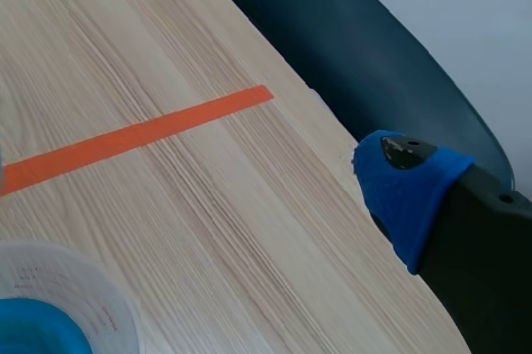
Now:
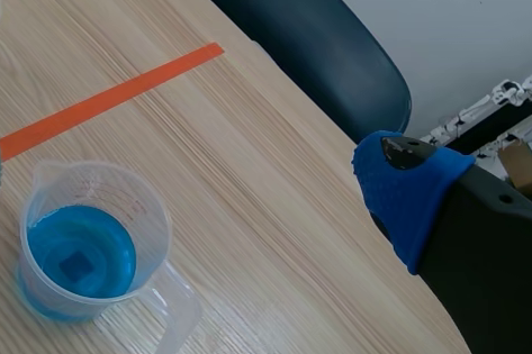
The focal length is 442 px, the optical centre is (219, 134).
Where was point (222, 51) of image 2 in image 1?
[270, 96]
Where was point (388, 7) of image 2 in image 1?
[467, 67]
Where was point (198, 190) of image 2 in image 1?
[216, 280]
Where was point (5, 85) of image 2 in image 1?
out of view
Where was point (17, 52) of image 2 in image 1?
[8, 73]
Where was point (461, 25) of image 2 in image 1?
out of view
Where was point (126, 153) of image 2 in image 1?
[123, 218]
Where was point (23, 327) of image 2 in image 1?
out of view
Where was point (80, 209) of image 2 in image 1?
[25, 304]
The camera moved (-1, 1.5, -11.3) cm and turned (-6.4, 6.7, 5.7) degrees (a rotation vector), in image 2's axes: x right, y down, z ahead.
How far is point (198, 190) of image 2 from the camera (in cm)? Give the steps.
Same point in image 1: (216, 280)
Lens distortion: small
With the camera's turn undone = (216, 280) rotated by (6.4, -6.7, -5.7) degrees = (177, 230)
Parallax in y = 230 - 190 = 40 px
Pixels from centre = 230 - 134 = 96 px
Depth = (focal length * move down - pixels from centre * move ahead) / parallax = (442 * 1.5 - 96 * (-11.3)) / 40 = (663 - (-1084.8)) / 40 = 1747.8 / 40 = 43.7 cm
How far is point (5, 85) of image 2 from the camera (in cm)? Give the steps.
Same point in image 1: out of view, so can't triangulate
Depth by eye ≈ 39.3 cm
